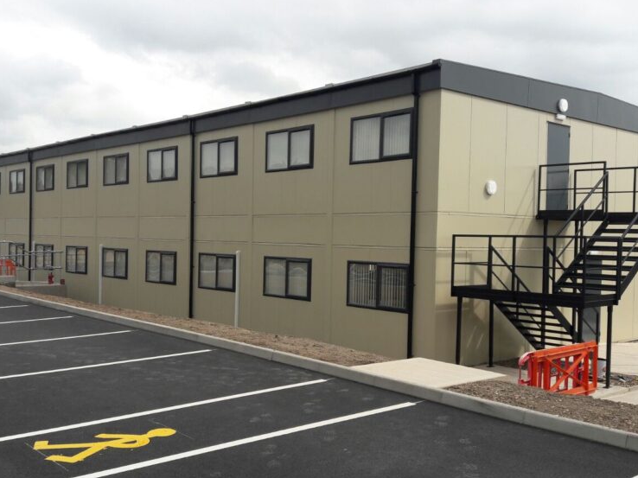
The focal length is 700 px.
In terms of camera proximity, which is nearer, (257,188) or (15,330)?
(15,330)

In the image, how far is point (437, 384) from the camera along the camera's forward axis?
10.0 m

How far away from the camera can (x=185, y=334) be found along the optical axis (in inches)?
563

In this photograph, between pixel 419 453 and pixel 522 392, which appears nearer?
pixel 419 453

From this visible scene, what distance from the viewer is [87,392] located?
983 centimetres

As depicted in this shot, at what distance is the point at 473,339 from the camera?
16277mm

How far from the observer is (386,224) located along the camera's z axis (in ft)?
54.6

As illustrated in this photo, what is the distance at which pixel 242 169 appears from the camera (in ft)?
68.5

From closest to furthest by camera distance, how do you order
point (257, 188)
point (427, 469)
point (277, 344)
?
point (427, 469)
point (277, 344)
point (257, 188)

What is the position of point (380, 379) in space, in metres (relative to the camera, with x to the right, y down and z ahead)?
(0.92, 2.08, 10.35)

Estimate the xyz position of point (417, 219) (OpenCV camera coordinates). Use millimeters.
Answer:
(2245, -449, 15962)

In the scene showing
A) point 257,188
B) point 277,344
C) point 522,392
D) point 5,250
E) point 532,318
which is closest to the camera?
point 522,392

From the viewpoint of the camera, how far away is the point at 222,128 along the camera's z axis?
21598 millimetres

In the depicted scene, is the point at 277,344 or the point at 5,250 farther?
the point at 5,250

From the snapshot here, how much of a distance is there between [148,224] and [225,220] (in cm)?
474

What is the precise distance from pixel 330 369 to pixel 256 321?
361 inches

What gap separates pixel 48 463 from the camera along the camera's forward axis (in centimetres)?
688

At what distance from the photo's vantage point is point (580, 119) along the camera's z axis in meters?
18.9

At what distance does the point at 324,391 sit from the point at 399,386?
42.9 inches

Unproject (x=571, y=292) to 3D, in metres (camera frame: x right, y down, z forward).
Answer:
(5.65, 1.20, 15.76)

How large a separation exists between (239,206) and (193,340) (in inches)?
297

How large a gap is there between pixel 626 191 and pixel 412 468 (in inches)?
562

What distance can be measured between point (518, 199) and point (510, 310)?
289 centimetres
